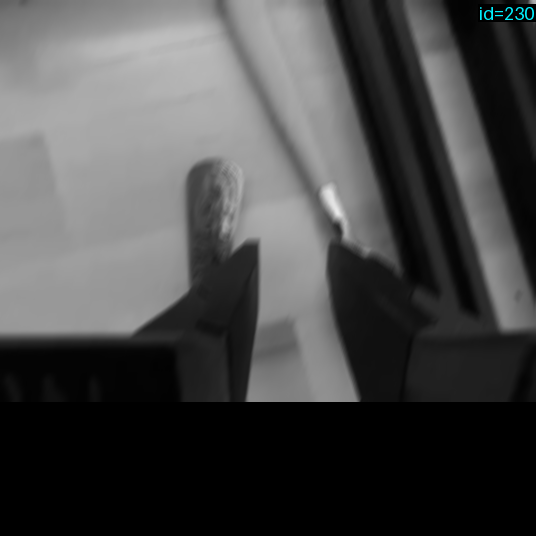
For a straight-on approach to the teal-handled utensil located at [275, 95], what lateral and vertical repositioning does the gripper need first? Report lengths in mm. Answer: left by 8 millimeters / up by 44 millimeters
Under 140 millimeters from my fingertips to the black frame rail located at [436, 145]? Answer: yep
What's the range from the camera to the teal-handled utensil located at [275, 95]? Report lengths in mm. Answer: roughly 144 millimeters
